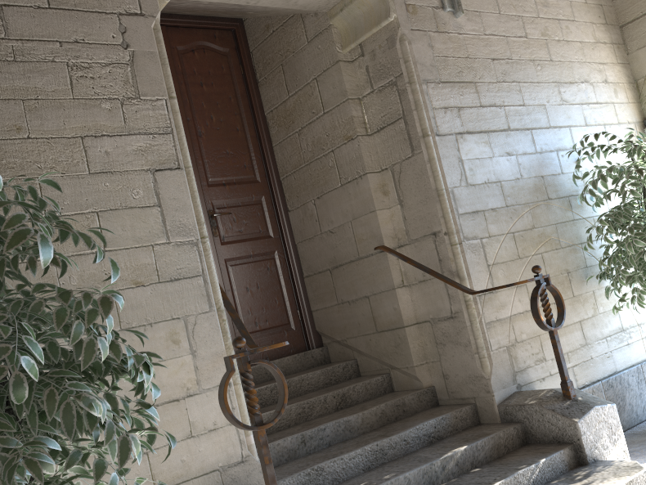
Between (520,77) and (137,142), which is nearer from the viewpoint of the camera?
(137,142)

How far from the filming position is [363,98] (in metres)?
3.84

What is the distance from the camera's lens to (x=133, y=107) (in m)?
2.64

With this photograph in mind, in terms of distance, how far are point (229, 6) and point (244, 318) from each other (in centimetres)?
166

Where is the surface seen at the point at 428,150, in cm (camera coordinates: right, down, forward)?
(51, -45, 352)

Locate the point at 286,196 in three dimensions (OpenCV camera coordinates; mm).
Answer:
(-218, -275, 4361)

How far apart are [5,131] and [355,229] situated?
6.44 feet

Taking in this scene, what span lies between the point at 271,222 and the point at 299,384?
103cm

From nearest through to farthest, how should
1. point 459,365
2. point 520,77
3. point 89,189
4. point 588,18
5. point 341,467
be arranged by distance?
point 89,189
point 341,467
point 459,365
point 520,77
point 588,18

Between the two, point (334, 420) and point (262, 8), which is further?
point (262, 8)

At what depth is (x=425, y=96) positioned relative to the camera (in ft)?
11.7

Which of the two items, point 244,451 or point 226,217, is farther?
point 226,217

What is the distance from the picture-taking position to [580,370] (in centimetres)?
379

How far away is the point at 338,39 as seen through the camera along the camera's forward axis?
3849 mm

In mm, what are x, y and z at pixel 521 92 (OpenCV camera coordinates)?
(1099, -834, 4020)

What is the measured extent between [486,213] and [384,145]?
0.63m

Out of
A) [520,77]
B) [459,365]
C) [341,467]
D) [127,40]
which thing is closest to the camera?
[127,40]

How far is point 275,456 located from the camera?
10.1 feet

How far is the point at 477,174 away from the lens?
12.0ft

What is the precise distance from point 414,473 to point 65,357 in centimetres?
166

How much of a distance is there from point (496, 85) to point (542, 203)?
26.8 inches

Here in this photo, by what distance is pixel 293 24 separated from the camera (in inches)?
161

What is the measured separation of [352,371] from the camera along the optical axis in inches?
159
